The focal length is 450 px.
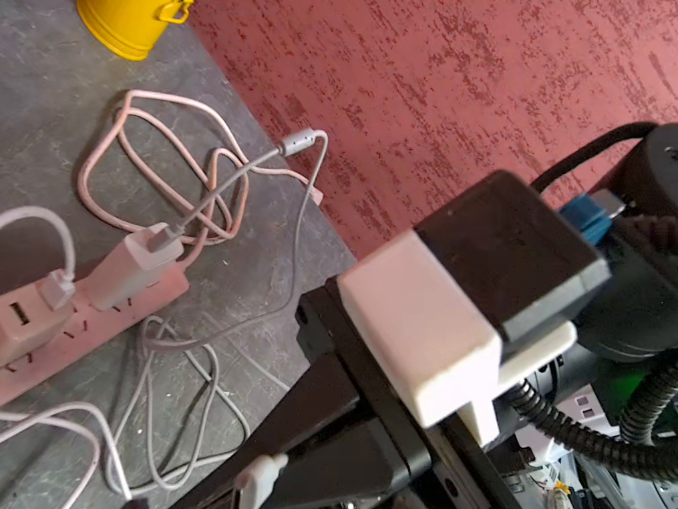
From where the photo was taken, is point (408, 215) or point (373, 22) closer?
point (373, 22)

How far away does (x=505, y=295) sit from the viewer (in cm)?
9.5

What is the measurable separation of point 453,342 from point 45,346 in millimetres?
267

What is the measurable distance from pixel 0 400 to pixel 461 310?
0.258 meters

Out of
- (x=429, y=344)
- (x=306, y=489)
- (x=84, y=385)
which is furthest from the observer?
(x=84, y=385)

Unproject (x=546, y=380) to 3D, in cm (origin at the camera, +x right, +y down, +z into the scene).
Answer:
(8.3, 4.9, 20.0)

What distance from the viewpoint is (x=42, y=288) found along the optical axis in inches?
8.79

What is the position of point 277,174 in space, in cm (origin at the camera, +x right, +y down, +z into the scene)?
(-9.5, -11.1, 66.4)

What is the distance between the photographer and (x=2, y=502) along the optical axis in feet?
0.742

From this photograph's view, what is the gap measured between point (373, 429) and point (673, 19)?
68.1 centimetres

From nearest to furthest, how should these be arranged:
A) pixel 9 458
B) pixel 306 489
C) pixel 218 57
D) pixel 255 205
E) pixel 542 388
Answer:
pixel 306 489, pixel 542 388, pixel 9 458, pixel 255 205, pixel 218 57

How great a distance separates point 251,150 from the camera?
64.1cm

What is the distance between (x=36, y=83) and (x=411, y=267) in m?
0.434

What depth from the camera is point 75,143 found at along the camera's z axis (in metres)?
0.387

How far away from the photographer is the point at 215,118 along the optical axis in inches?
21.84

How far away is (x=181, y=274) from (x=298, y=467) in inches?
10.64

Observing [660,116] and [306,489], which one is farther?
[660,116]

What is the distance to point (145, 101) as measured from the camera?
19.51 inches

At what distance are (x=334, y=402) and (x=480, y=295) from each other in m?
0.080

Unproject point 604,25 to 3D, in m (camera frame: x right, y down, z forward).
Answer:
(0.327, -0.269, 0.633)

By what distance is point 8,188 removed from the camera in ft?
1.025

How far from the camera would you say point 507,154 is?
0.715 m

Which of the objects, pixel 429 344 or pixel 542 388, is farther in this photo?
pixel 542 388
